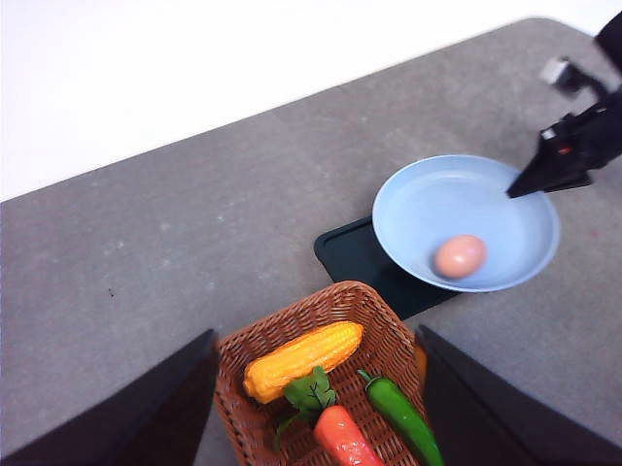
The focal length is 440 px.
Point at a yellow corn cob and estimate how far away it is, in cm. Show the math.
Position in the image: (327, 345)
Edge pixels: (245, 389), (362, 329)
Span in pixels = √((362 − 245)² + (389 − 329)²) = 131 px
Actual span ≈ 13.8 cm
Depth = focal length × actual span / span in pixels = 440 × 13.8 / 131 = 46.4 cm
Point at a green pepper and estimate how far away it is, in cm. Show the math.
Position in the image: (385, 395)
Edge pixels: (390, 426), (413, 406)
Span in pixels = √((413 − 390)² + (426 − 406)²) = 30 px
Actual span ≈ 3.0 cm
Depth = focal length × actual span / span in pixels = 440 × 3.0 / 30 = 44.0 cm
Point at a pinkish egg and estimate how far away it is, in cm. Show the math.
Position in the image: (461, 254)
Edge pixels: (434, 256), (485, 256)
Span in pixels = 485 − 434 = 51 px
Actual span ≈ 5.7 cm
Depth = focal length × actual span / span in pixels = 440 × 5.7 / 51 = 49.2 cm
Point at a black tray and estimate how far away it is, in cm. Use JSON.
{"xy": [351, 252], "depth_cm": 60.4}
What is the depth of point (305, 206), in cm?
67.9
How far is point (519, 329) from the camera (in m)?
0.517
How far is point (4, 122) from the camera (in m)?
0.651
